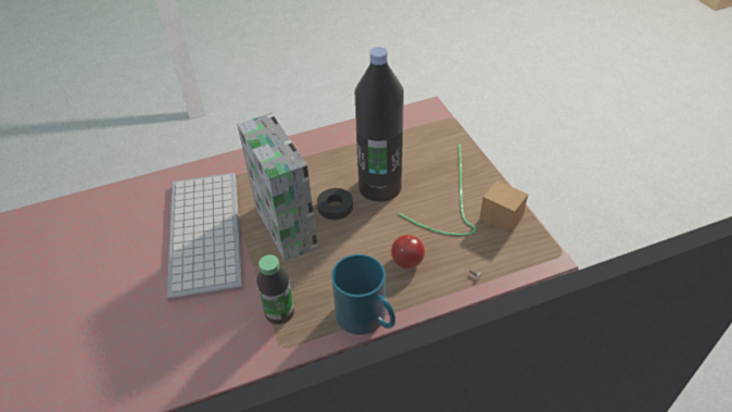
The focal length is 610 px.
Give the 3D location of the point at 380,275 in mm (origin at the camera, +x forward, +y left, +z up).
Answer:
(985, -23, -112)

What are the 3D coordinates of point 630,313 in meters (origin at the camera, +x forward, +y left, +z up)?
(0.662, -0.283, -0.115)

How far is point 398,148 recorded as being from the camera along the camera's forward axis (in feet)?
3.732

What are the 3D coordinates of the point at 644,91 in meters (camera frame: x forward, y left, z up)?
(2.695, -1.206, 0.494)

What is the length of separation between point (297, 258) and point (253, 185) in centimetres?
15.9

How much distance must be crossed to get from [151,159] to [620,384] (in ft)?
6.879

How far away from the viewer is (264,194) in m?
1.058

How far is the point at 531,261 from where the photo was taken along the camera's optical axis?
1101 millimetres

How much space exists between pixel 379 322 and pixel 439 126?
1.822 ft

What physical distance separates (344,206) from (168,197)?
368 millimetres

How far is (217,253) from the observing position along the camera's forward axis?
1.108 m

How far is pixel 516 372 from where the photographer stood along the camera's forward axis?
2.149 feet

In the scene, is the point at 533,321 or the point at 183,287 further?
the point at 183,287

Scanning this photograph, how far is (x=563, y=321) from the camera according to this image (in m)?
0.612

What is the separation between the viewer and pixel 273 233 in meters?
1.122

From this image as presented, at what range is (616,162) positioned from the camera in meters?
2.382

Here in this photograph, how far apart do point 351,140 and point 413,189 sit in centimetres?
20.4

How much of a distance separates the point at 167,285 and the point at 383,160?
0.450m

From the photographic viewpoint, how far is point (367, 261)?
98.9cm
